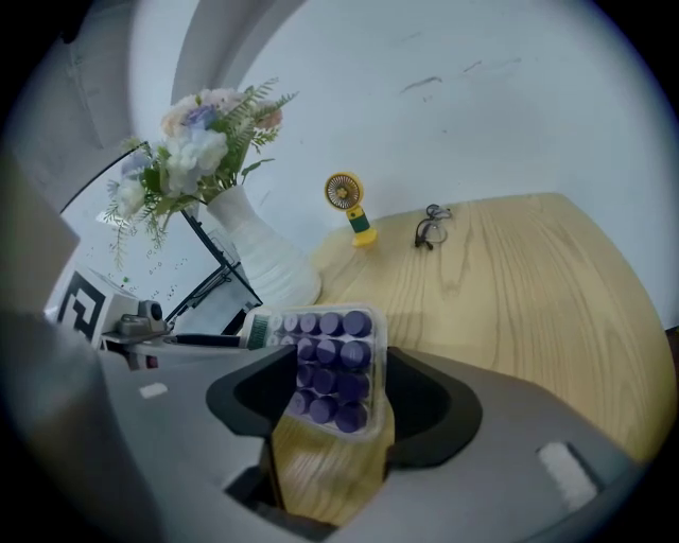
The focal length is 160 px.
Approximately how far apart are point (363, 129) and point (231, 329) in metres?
1.211

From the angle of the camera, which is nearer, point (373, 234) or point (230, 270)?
point (373, 234)

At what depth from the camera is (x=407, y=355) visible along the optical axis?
0.072 meters

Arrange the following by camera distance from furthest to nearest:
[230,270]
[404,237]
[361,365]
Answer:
[230,270] → [404,237] → [361,365]

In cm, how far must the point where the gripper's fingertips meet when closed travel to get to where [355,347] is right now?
2.5

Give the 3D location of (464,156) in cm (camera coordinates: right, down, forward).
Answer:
(22.9, -20.9, 21.9)

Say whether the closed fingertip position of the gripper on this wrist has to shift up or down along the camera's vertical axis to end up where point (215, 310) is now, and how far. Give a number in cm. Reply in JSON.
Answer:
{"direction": "down", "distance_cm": 21.1}

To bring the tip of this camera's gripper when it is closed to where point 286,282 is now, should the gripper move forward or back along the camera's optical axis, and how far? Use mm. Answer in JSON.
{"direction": "forward", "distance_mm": 97}

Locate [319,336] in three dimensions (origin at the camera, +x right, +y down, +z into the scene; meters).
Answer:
(-0.015, 0.047, 0.104)

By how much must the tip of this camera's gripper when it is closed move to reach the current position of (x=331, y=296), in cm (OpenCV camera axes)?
(-0.8, -1.0, 13.6)

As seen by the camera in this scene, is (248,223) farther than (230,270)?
No

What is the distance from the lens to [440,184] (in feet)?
0.909

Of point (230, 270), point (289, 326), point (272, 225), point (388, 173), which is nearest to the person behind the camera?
point (289, 326)

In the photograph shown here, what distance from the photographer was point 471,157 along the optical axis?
0.212 meters

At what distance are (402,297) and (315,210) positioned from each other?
0.411 m

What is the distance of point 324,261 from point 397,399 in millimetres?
307

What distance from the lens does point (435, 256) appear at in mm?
200

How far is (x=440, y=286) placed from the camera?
0.160 metres

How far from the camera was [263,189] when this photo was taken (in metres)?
0.540

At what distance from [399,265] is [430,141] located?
9.92 inches

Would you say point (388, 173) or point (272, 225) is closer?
point (388, 173)

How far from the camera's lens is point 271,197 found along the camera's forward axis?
21.72 inches

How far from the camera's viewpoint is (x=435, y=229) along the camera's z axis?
244 mm

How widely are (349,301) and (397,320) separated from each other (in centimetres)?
7.5

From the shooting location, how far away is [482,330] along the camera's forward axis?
0.342 ft

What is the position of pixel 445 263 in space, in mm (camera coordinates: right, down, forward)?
(130, -6, 182)

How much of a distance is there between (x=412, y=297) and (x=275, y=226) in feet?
2.124
